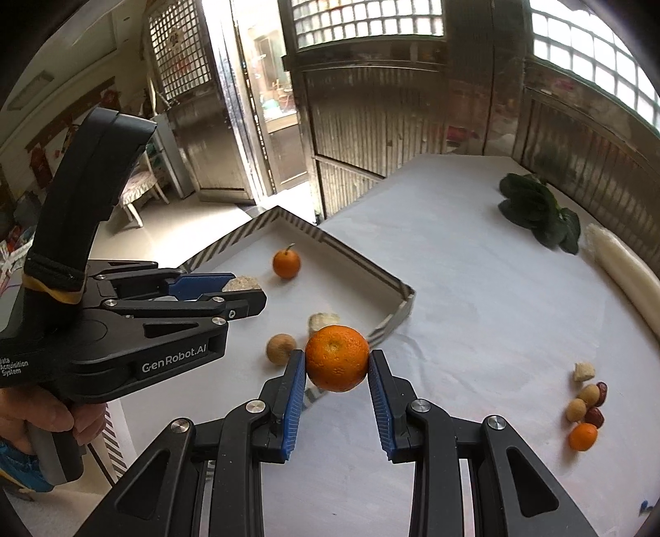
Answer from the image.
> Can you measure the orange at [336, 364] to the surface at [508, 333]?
~204 millimetres
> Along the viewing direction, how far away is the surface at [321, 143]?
~958 millimetres
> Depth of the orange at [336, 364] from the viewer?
~110 millimetres
